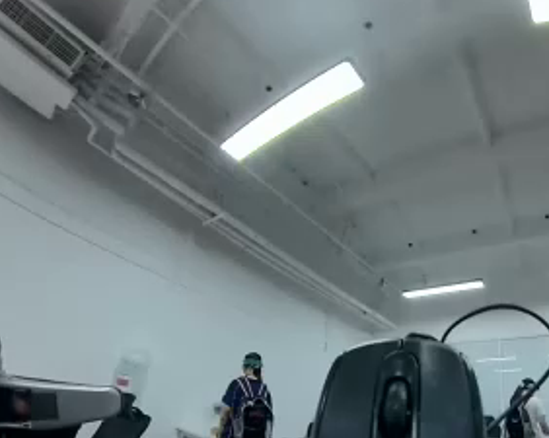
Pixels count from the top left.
Tell me the distance from the viewpoint to point <183, 226>. In metres, please. Reply in plain English. -> Around 3.56 m.
Let me know the depth of point <230, 129>. In metres, please. Reply in plain English. -> Roughly 3.46 m from the viewpoint.
Of point <514, 43> and point <470, 180>, which lies nearer to the camera? Reply in plain English. -> Going with point <514, 43>.
what is distance between point <183, 226> and point <215, 160>
In metres, please. Reply in plain English. -> They're about 0.80 m apart.
Could you figure out which of point <215, 160> and point <429, 108> is farther away? Reply in plain English. -> Looks like point <215, 160>.
How far does point <271, 158> lie from the point of view of this shot? In metres, please. Reply in plain English. -> Somewhere near 3.77 m.
In three-dimensional space, how far apart are point <514, 43> and point <470, 180>? In metres, please. Reply in plain English. -> Best guess: 1.64 m.
